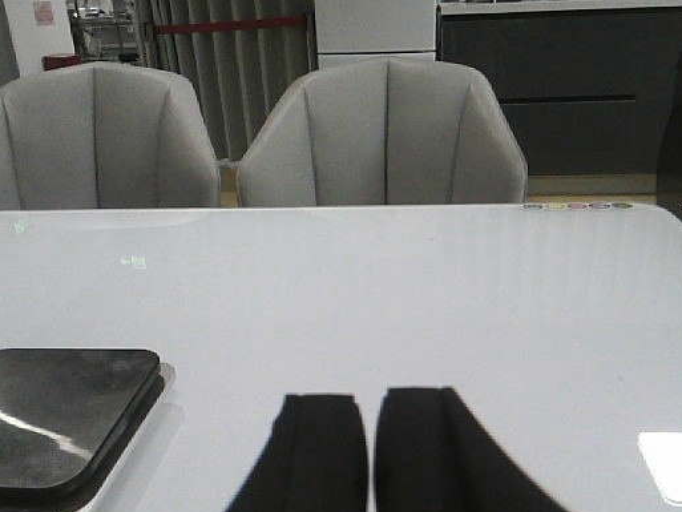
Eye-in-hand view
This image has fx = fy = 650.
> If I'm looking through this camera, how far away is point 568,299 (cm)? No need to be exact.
I'd estimate 60 cm.
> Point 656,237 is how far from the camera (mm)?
Depth: 738 mm.
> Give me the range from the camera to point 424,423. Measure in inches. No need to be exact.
The depth is 4 in.
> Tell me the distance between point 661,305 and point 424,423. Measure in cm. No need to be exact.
Around 55 cm.
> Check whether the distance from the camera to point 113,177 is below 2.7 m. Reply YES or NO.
YES
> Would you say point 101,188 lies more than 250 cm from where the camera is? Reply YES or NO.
NO
